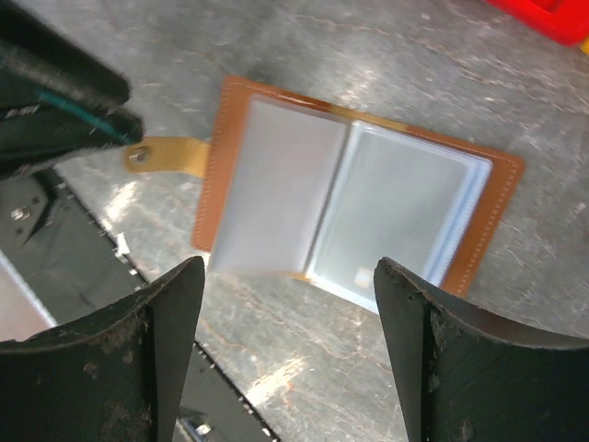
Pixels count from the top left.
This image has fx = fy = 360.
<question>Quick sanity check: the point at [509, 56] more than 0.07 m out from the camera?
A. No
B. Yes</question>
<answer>B</answer>
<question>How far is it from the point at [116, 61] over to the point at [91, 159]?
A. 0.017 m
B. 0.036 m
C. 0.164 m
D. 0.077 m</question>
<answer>D</answer>
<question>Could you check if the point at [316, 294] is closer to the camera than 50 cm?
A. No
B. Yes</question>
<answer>B</answer>
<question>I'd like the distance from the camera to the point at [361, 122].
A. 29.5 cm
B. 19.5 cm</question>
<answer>B</answer>
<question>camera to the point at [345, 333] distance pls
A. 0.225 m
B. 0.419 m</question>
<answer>A</answer>
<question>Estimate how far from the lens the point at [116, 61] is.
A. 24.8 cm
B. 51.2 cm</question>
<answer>A</answer>
